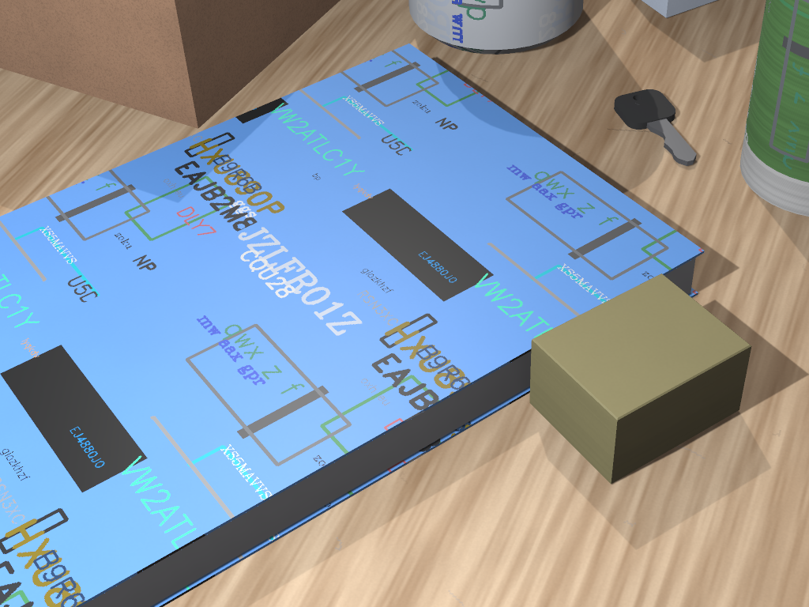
Input: Tell me the distance from the viewpoint to pixel column 5, row 413. (in m) Round it. Number only.
Output: 0.39
Input: Tell me the distance from the viewpoint to pixel column 536, row 260. (in m) Round it. Number only.
Output: 0.43
Input: Tell me the distance from the viewpoint to the key @ column 655, row 119. (in m) Round it. Number only.
Output: 0.51
Input: Tell me the distance from the viewpoint to pixel column 273, row 511. (in m) Round it. Number only.
Output: 0.37
Input: Tell me the distance from the viewpoint to the block @ column 637, row 376. (in m) Round it. Number only.
Output: 0.38
